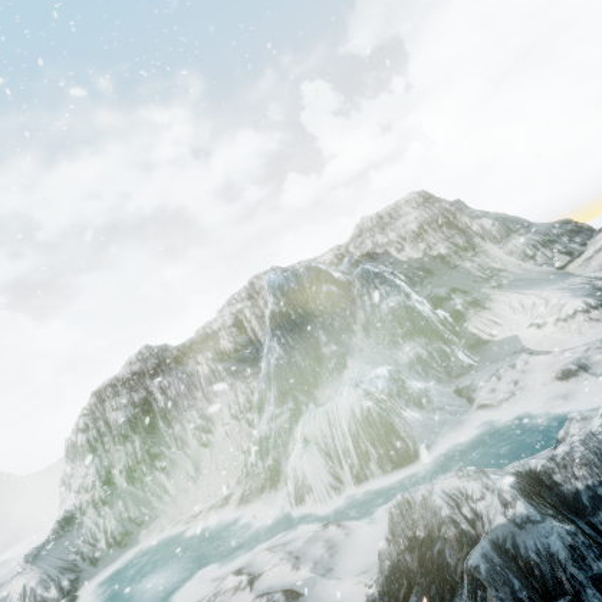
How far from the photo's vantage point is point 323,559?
6310mm

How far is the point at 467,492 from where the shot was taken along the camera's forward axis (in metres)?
4.36

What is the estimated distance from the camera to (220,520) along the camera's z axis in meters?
10.5

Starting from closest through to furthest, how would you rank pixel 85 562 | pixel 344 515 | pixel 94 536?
1. pixel 344 515
2. pixel 85 562
3. pixel 94 536

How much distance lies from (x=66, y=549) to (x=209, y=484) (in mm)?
4185

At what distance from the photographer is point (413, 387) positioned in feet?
34.3

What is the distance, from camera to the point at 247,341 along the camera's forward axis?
18042mm

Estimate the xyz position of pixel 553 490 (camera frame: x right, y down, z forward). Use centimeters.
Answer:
(222, 170, 409)

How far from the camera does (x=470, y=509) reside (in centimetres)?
421

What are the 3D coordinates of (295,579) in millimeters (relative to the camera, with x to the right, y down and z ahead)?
(-87, 3862, 6048)

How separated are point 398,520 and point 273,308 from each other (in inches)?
442

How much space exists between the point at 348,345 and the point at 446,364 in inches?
119

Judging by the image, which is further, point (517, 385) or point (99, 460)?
point (99, 460)

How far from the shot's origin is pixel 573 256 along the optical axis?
49.2 ft

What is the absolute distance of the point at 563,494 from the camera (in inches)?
159

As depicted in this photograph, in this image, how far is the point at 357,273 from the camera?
15610 mm

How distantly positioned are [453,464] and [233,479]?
275 inches

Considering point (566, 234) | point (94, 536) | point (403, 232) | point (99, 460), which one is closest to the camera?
point (94, 536)

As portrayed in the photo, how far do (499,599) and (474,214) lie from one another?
53.1 feet

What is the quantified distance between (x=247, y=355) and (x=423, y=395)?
846cm

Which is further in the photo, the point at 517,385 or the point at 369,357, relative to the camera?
the point at 369,357

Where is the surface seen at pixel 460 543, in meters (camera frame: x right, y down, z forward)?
(1.42, 2.19, 4.05)

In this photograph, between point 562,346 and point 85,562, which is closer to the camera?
point 562,346
